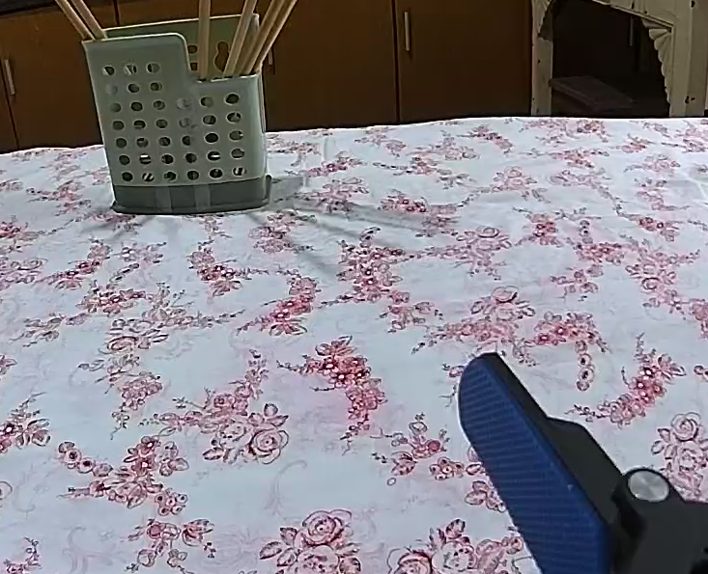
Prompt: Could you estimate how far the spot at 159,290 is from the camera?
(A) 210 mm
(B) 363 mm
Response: B

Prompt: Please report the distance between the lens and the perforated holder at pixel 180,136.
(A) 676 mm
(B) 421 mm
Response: B

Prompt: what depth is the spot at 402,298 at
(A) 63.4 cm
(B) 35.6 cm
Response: B

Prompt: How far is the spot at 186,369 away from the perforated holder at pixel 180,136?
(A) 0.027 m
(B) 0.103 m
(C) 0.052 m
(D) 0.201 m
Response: D

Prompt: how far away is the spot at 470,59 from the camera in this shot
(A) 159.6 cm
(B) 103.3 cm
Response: A

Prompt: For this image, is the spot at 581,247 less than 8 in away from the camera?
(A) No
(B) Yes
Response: A

